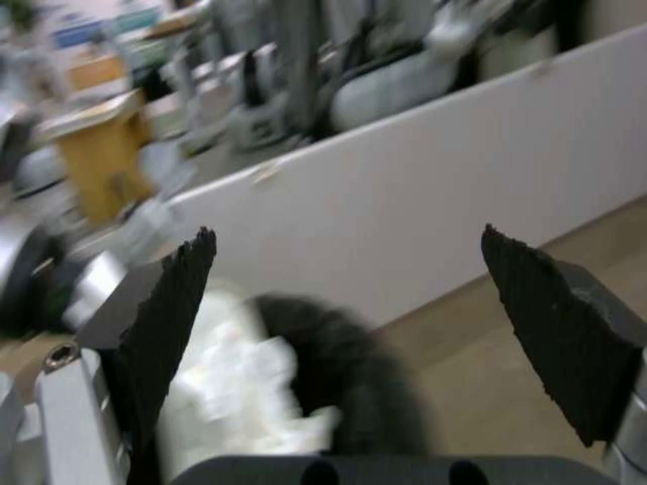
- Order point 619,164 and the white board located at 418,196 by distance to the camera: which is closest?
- The white board located at 418,196
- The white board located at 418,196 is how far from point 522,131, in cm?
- 28.2 cm
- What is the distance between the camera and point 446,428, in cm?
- 64.0 cm
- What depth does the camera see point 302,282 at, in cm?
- 75.5 cm
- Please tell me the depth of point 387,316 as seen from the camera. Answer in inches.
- 33.3 in
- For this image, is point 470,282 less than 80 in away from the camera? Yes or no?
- Yes
